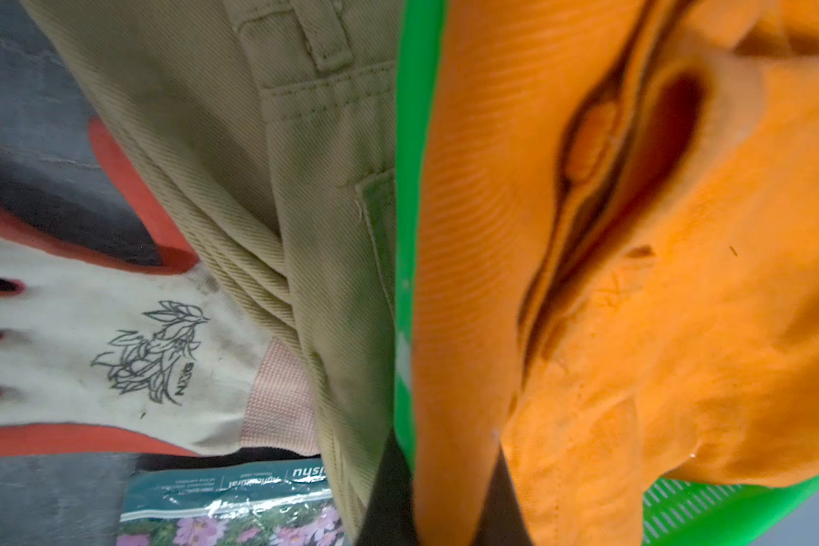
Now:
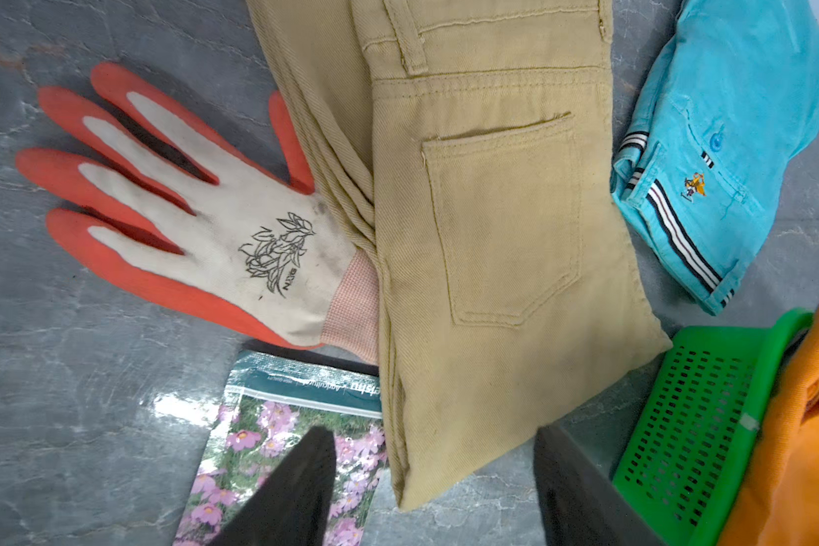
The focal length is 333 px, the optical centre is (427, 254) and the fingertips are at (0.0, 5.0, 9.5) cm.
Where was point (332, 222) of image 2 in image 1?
[231, 301]
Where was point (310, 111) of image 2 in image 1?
[153, 161]
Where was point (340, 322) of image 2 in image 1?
[264, 418]
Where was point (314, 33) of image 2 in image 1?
[144, 7]
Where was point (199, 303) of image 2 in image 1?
[49, 440]
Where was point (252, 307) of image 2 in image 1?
[134, 424]
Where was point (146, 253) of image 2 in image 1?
out of view
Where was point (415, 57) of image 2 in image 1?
[327, 36]
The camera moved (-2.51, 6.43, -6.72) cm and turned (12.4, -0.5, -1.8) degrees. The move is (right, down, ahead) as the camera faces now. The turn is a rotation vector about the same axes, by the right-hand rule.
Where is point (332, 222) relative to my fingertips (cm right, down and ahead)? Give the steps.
Same point in image 1: (231, 301)
Lens distortion: small
Without the rotation = (231, 301) rotated by (-12.4, 0.5, 1.8) degrees = (222, 371)
Disparity in y = 371 - 222 = 149 px
Pixels from centre = 371 - 254 = 117 px
Depth = (focal length * move down - pixels from centre * move ahead) / disparity = (333 * 6.43 - 117 * (-6.72)) / 149 = (2141.19 - (-786.24)) / 149 = 2927.43 / 149 = 19.6 cm
Right of the camera = (x - centre x) * depth / focal length = (332 - 427) * 19.6 / 333 = -5.6 cm
Down from the camera = (y - centre y) * depth / focal length = (222 - 254) * 19.6 / 333 = -1.9 cm
From the fingertips = (right, down, depth) - fingertips = (-5.6, -1.9, 19.6) - (0.0, 5.0, 9.5) = (-5.6, -6.9, 10.1) cm
If I closed now, would that point be between the fingertips? no
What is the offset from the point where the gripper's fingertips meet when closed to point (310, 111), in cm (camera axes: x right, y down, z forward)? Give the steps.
Same point in image 1: (153, 161)
Lens distortion: small
Without the rotation = (153, 161) rotated by (-12.4, 0.5, 1.8) degrees = (170, 228)
Disparity in x = 170 - 310 = -140 px
Pixels from centre = 170 - 427 = -257 px
Depth = (focal length * move right - pixels from centre * move ahead) / disparity = (333 * (-2.51) - (-257) * (-6.72)) / (-140) = (-835.83 - 1727.04) / (-140) = -2562.87 / (-140) = 18.3 cm
Right of the camera: about -6.4 cm
Down from the camera: about -7.4 cm
From the fingertips = (right, down, depth) - fingertips = (-6.4, -7.4, 18.3) - (0.0, 5.0, 9.5) = (-6.4, -12.4, 8.8) cm
If I closed now, would that point be between the fingertips? no
